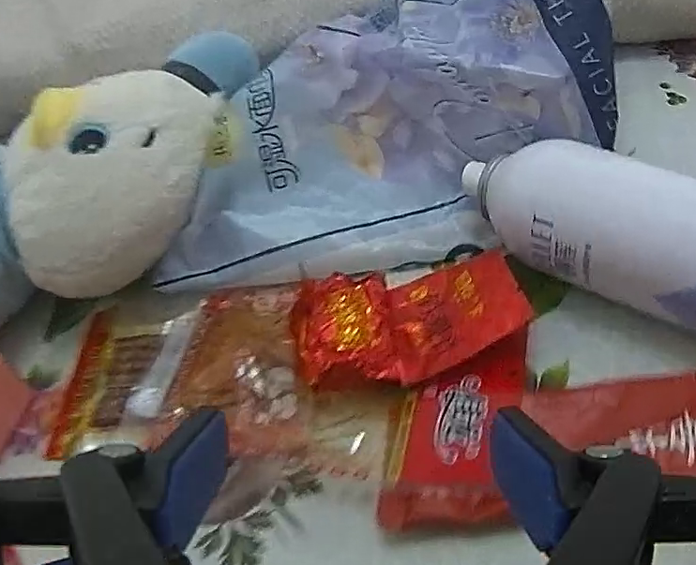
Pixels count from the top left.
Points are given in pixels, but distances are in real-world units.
need distance point <394, 265> to point <219, 198>
A rough figure will do.
94mm.
Depth ordering question: point <255, 532> in front of point <128, 392> relative to the camera? (yes/no)
Yes.
Along the viewing direction, how far away is point <521, 237>? A rough figure will do.
289mm.
Does the camera see point <619, 557> from a shorter distance than point <394, 265>? (yes/no)
Yes.
Measure how far point <128, 392> and point <521, 237> are from each other. A rough figure will do.
199mm.
From this vantage point, how far off is point <219, 198>? A rough figure will do.
345mm.
